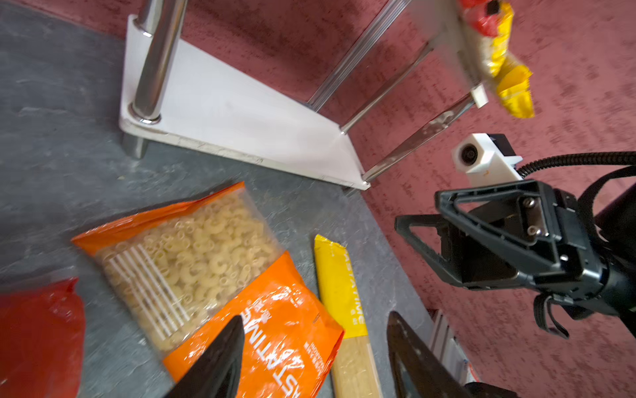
Input: Which is farther out, point (281, 188) or point (499, 307)?
Output: point (499, 307)
Input: Checking: how far is point (143, 61) from my camera right now? [meters] Number only.
Output: 0.287
Input: Estimate the true distance between point (362, 114) and point (281, 188). [meters] Number only.
Output: 0.313
Input: Of point (240, 76) and point (362, 114), is the latter farther from the camera?
Output: yes
Input: Point (280, 198) is how far from the camera? [meters] Number only.
Output: 0.432
Input: What's the camera's distance to point (472, 355)? [meters] Number only.
Output: 0.603
Input: How long would a straight line from point (280, 198) to point (240, 76) be? [meters] Number only.
Output: 0.227
